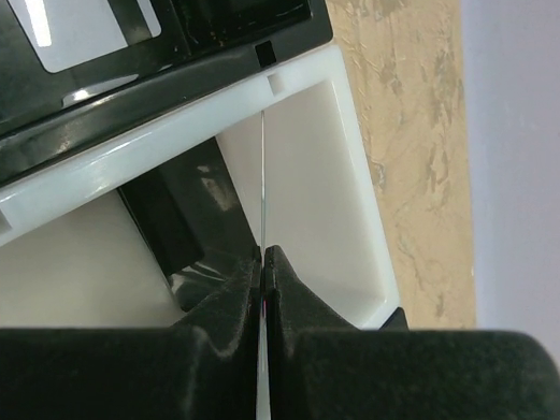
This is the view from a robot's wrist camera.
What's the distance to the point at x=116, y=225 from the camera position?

The point at x=116, y=225 sits 17.9 centimetres from the camera.

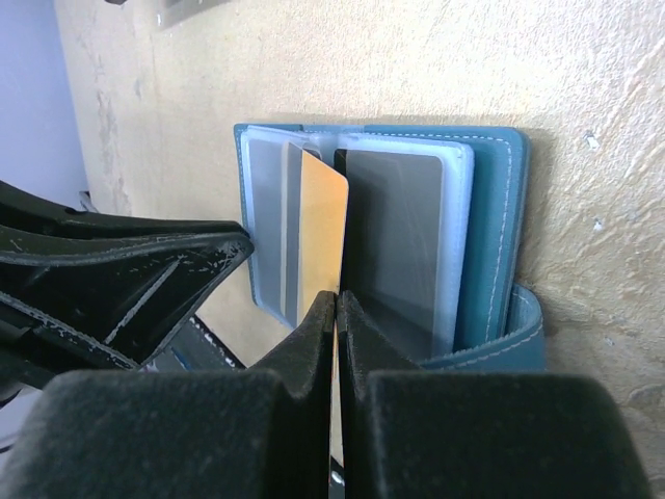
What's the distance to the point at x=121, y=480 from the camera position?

The point at x=121, y=480 sits 2.9 centimetres from the camera.

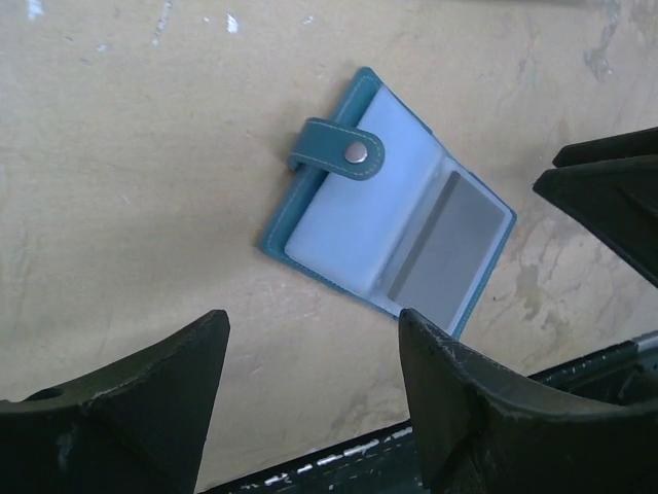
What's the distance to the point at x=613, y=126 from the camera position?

The point at x=613, y=126 sits 31.7 centimetres from the camera.

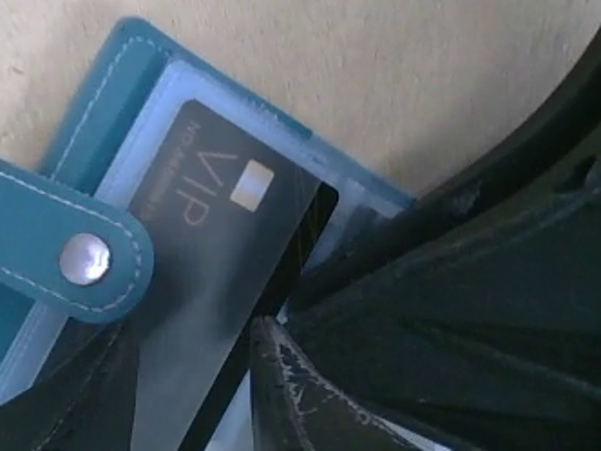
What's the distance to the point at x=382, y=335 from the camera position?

The point at x=382, y=335 sits 15.5 centimetres from the camera.

